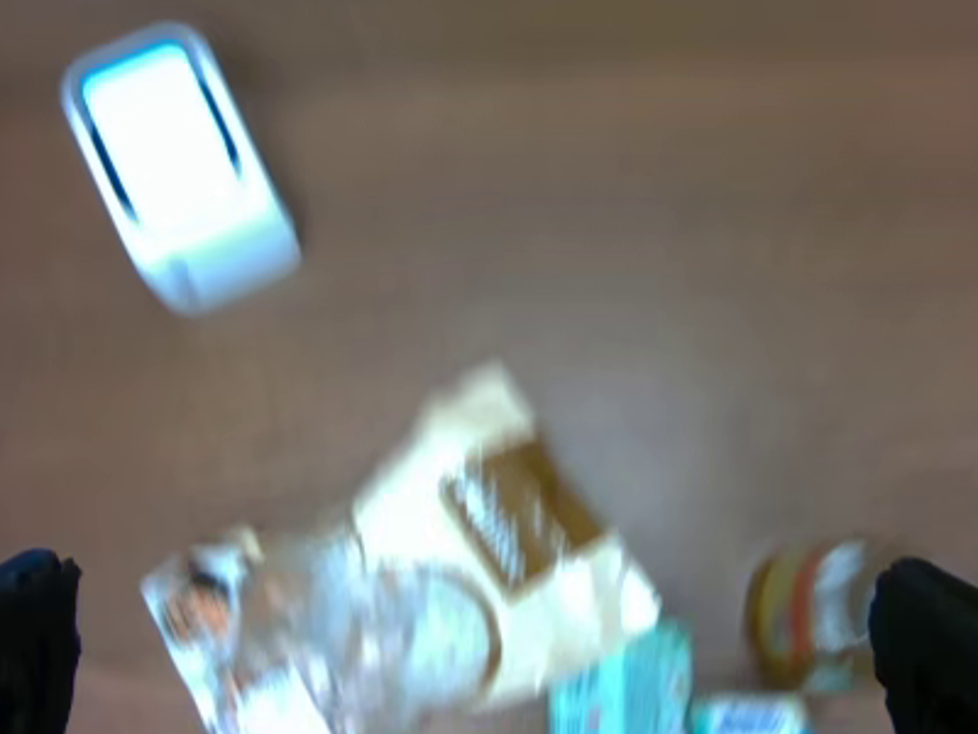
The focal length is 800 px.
**teleop here, will the brown label at (526, 517) fit between the pads at 0.04 m open? Yes or no?**
No.

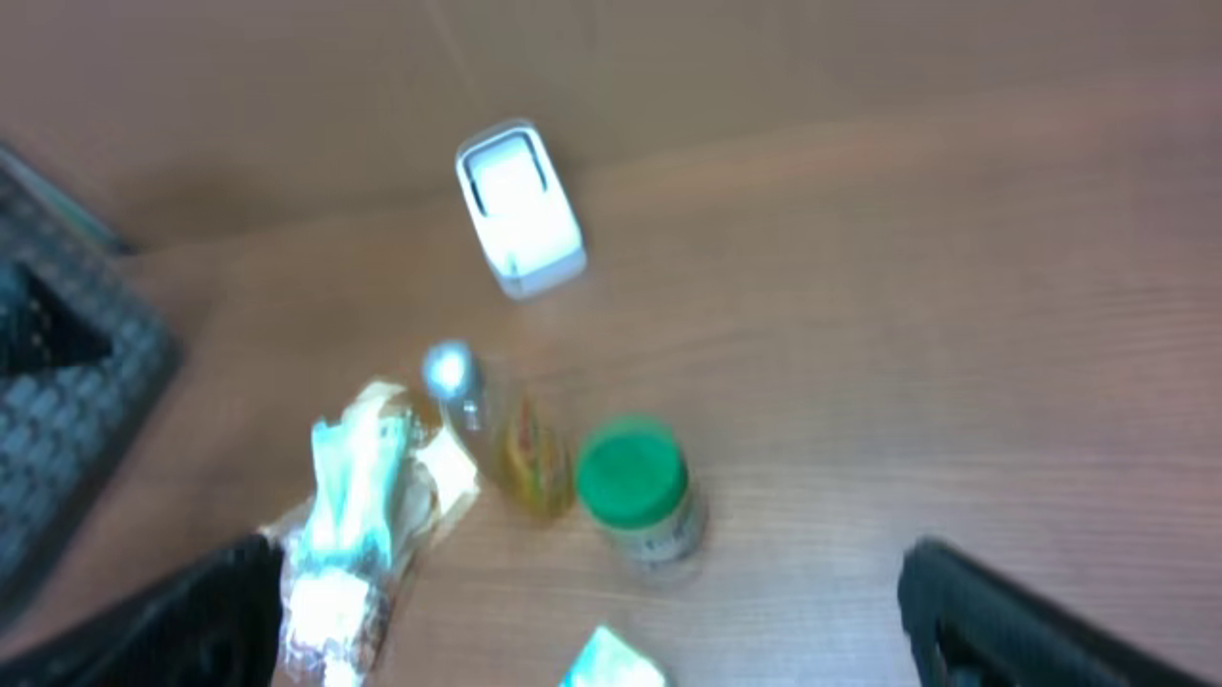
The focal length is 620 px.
**teleop here, will the bottle at (516, 447) fit between the pads at 0.02 m open? Yes or no?**
No.

